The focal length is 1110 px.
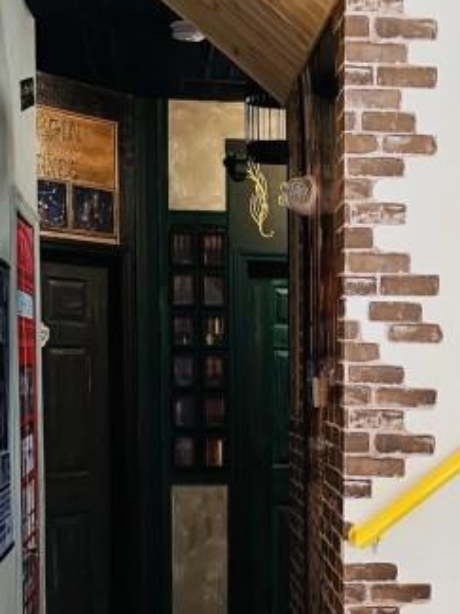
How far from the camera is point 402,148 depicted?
114 inches

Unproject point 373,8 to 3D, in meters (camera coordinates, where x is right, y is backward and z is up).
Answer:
(0.37, -2.90, 0.75)

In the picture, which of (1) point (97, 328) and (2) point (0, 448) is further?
(1) point (97, 328)

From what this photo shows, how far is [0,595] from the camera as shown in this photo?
10.7 ft

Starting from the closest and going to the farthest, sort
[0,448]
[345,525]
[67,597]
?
[345,525] → [0,448] → [67,597]

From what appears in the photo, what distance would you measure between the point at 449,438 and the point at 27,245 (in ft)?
6.03

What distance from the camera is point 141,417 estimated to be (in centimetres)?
571

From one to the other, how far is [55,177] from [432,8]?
2.84 m

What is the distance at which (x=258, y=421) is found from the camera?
5774 mm

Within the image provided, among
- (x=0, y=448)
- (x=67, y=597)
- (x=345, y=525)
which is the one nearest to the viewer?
(x=345, y=525)

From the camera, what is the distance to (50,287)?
543 centimetres

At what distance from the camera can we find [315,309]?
343 cm

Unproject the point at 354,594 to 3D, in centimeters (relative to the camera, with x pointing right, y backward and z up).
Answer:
(32, -282, -75)

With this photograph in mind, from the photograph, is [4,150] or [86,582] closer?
[4,150]

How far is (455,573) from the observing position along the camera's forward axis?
2852 millimetres

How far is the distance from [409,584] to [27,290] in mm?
1846

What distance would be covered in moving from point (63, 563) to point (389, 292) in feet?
10.4

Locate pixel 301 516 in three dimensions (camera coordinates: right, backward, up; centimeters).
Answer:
(24, -373, -71)

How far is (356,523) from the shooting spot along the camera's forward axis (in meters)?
2.83

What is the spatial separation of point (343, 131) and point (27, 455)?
1779 millimetres

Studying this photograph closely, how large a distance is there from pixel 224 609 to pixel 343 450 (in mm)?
3122

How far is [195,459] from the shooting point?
575cm

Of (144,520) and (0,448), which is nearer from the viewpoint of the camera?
(0,448)
